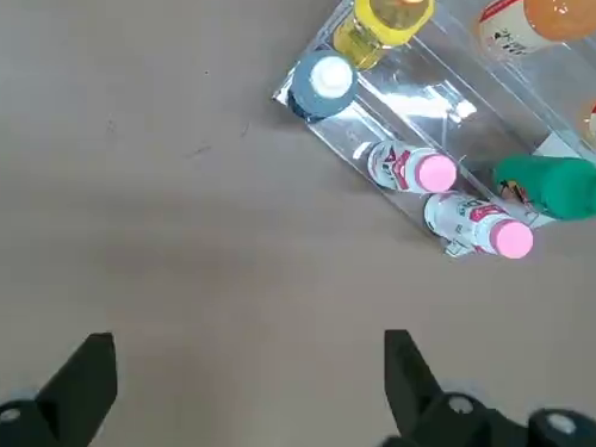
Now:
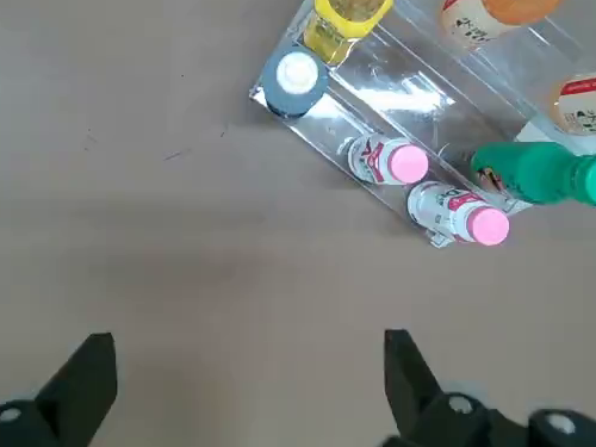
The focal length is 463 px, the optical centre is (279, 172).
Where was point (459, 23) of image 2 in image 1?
[497, 35]
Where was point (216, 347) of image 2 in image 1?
[226, 345]
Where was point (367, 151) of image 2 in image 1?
[392, 158]
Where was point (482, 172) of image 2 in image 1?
[505, 184]
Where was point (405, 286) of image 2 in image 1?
[418, 294]
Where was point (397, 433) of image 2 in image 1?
on the gripper
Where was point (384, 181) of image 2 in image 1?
[408, 189]
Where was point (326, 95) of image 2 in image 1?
[352, 99]
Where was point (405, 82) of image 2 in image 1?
[429, 90]
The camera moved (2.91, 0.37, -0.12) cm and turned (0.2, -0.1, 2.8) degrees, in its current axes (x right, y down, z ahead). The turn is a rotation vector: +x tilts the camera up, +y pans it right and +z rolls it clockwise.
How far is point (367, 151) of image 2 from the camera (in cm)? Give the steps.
Same point in image 1: (392, 158)
Lens distortion: small
Corrected for the turn = (392, 158) rotated by (-0.2, 0.1, -2.8) degrees = (392, 154)
Parallax in x = 392 − 367 = 25 px
Pixels from centre = 392 − 279 = 113 px
Depth = (focal length × move right − pixels from centre × move ahead) ÷ parallax = (463 × 2.91 − 113 × (-0.12)) ÷ 25 = (1347.33 − (-13.56)) ÷ 25 = 1360.89 ÷ 25 = 54.4 cm
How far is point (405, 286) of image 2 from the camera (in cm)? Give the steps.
Same point in image 1: (418, 294)
Lens distortion: small
Corrected for the turn = (418, 294) rotated by (-0.2, 0.1, -2.8) degrees = (425, 289)
Parallax in x = 425 − 405 = 20 px
Pixels from centre = 425 − 279 = 146 px
Depth = (focal length × move right − pixels from centre × move ahead) ÷ parallax = (463 × 2.91 − 146 × (-0.12)) ÷ 20 = (1347.33 − (-17.52)) ÷ 20 = 1364.85 ÷ 20 = 68.2 cm
